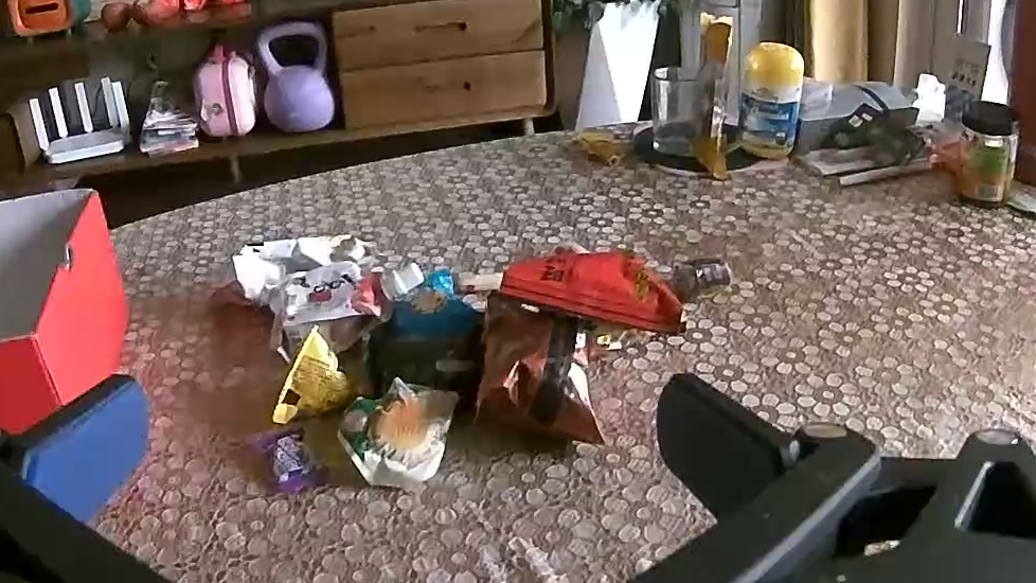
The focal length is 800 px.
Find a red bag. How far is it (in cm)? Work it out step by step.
Location: (587, 285)
Endpoints: (509, 265), (681, 302)
Size in pixels = √((681 − 509)² + (302 − 265)²) = 176 px
Actual size ≈ 10.5 cm
Distance from the camera = focal length × actual size / size in pixels = 800 × 10.5 / 176 = 47.7 cm
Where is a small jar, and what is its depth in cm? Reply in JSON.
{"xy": [985, 153], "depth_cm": 58.5}
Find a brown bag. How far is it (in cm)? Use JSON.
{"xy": [535, 376], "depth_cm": 41.5}
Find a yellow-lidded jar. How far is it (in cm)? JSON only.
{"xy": [773, 101], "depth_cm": 71.8}
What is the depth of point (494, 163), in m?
0.81
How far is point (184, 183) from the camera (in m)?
2.12
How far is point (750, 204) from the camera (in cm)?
67.0
